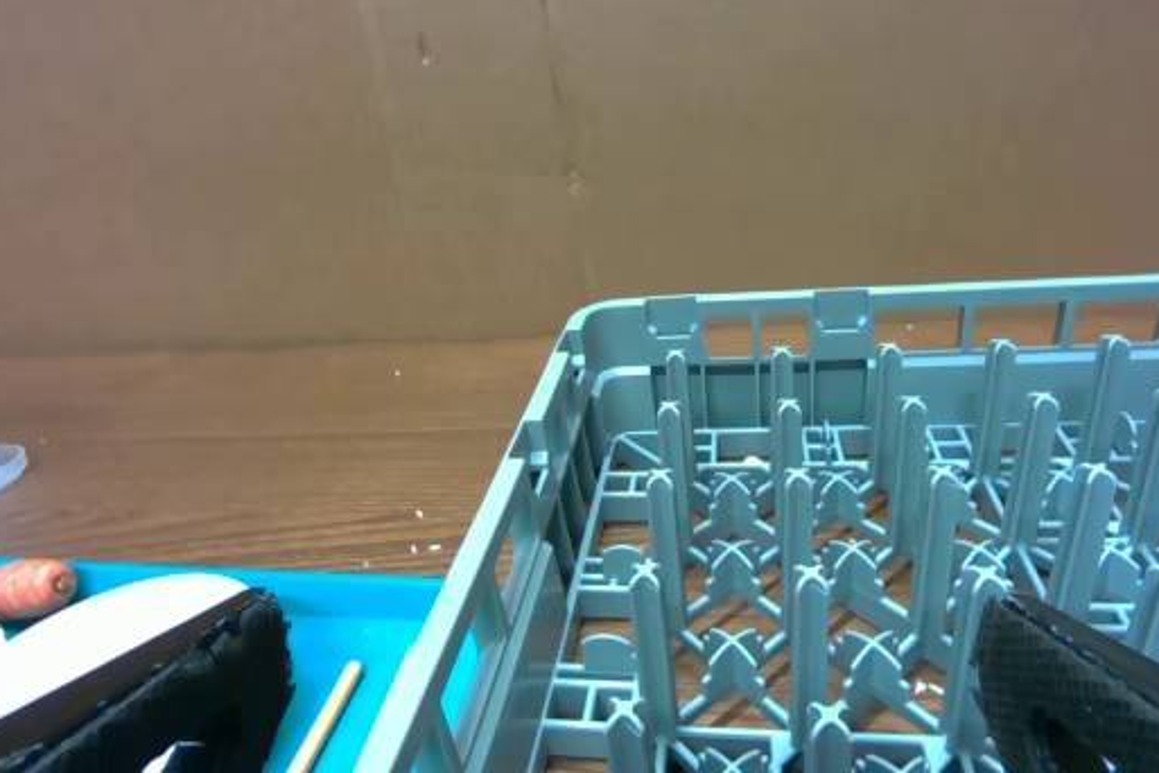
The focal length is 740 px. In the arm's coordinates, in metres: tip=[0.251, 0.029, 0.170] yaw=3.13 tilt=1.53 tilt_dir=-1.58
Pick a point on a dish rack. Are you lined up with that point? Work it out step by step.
Dish rack: pixel (696, 629)
Going straight down, the gripper lands: below the picture
Error right in the picture: about 0.010 m
Error up in the picture: about 0.164 m
Picture right, in the arm's axes = (cos(yaw), sin(yaw)) = (cos(3.13), sin(3.13)) = (-1.000, 0.012)
Picture up, in the arm's axes = (-sin(yaw), cos(yaw)) = (-0.012, -1.000)
Move = error right * picture right + error up * picture up = 0.010 * (-1.000, 0.012) + 0.164 * (-0.012, -1.000) = (-0.012, -0.164) m
Target = tip + move = (0.251, 0.029) + (-0.012, -0.164) = (0.239, -0.135) m
Length of the move = sqrt((-0.012)^2 + (-0.164)^2) = 0.164 m
Lined up (within 0.02 m)? 0.164 >= 0.02, so no
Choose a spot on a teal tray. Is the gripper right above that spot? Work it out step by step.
Teal tray: pixel (355, 613)
Going straight down, the gripper lands: below the picture
Error right in the picture: about -0.154 m
Error up in the picture: about 0.193 m
Picture right, in the arm's axes = (cos(yaw), sin(yaw)) = (cos(3.13), sin(3.13)) = (-1.000, 0.012)
Picture up, in the arm's axes = (-sin(yaw), cos(yaw)) = (-0.012, -1.000)
Move = error right * picture right + error up * picture up = -0.154 * (-1.000, 0.012) + 0.193 * (-0.012, -1.000) = (0.152, -0.195) m
Target = tip + move = (0.251, 0.029) + (0.152, -0.195) = (0.403, -0.166) m
Length of the move = sqrt(0.152^2 + (-0.195)^2) = 0.247 m
Lined up (within 0.02 m)? 0.247 >= 0.02, so no
